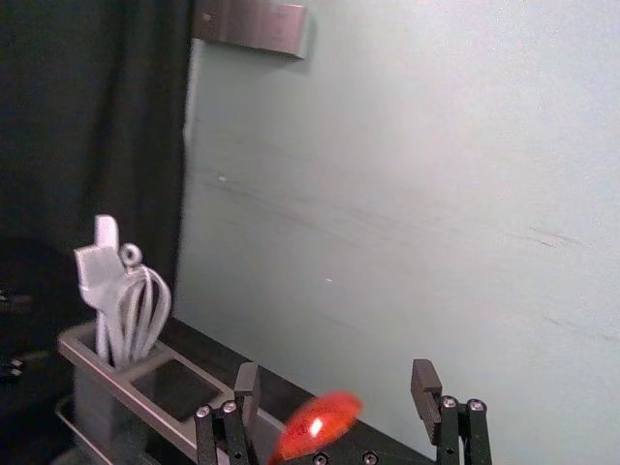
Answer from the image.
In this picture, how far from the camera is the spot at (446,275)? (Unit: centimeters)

73.6 centimeters or so.

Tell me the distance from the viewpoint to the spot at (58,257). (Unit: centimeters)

The spot at (58,257) sits about 76.2 centimeters away.

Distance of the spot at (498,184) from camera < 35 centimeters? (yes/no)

no

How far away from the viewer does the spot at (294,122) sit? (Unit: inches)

Roughly 31.7 inches.

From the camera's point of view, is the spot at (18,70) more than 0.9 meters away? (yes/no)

no

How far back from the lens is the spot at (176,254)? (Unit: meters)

Roughly 1.008 meters.

